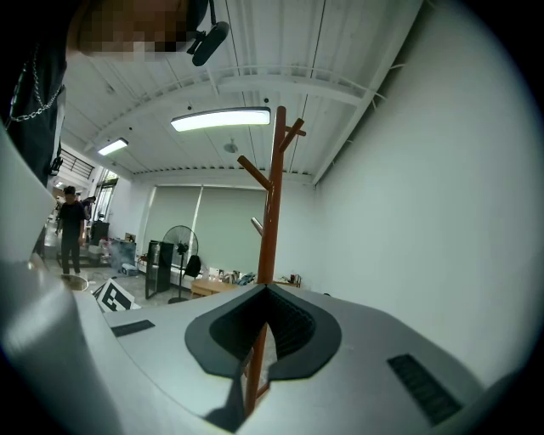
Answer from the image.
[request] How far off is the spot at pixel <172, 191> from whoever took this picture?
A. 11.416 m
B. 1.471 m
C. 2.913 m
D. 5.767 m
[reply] C.
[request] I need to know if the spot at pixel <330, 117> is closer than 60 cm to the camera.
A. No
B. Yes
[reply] A.
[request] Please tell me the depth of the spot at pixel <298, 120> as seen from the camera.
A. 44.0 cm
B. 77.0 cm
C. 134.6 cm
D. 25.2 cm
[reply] D.
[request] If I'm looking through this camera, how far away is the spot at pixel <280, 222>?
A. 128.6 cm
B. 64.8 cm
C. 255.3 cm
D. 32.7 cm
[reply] C.
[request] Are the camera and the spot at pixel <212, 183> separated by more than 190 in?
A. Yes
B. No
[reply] B.
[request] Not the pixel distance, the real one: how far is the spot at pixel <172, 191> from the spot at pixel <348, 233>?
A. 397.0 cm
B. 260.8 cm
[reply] A.
